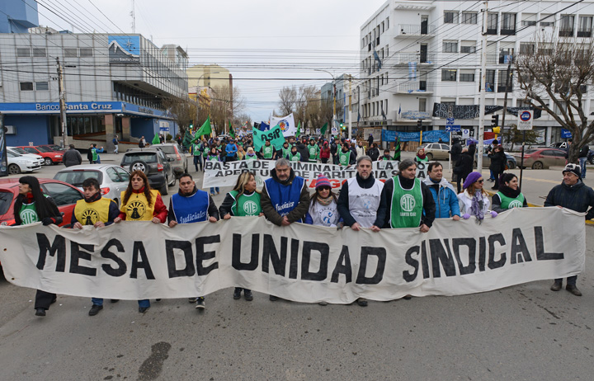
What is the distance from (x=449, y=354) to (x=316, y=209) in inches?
89.2

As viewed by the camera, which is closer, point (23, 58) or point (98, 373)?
point (98, 373)

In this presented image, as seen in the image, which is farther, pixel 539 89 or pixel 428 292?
pixel 539 89

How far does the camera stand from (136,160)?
554 inches

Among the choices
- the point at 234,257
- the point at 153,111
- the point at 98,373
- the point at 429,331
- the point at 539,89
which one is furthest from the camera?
the point at 153,111

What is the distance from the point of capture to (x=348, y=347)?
3.91m

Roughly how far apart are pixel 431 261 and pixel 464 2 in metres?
54.4

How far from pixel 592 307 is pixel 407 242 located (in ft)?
7.55

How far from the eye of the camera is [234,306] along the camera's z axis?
4.92 m

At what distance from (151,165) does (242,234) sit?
10.0 metres

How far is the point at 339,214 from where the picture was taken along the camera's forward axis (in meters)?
5.21

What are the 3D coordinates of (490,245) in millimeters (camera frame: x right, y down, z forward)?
(2524, 716, 5250)

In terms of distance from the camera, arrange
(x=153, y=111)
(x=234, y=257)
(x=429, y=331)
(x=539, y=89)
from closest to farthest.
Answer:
(x=429, y=331) → (x=234, y=257) → (x=539, y=89) → (x=153, y=111)

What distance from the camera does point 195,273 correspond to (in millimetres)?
4867

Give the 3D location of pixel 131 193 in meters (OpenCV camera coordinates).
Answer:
(-2.06, 0.04, 5.01)

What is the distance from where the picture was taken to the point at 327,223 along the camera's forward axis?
5.23 metres

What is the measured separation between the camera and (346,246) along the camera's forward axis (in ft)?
16.2

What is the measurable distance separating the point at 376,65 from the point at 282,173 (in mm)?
57531

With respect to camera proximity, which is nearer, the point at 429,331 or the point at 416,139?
the point at 429,331

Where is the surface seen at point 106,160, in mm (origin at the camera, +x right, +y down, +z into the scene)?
(-16512, -2615, 34938)

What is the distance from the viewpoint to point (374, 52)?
55.4 m

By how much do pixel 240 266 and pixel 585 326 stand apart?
3879 millimetres

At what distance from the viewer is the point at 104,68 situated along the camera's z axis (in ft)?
155
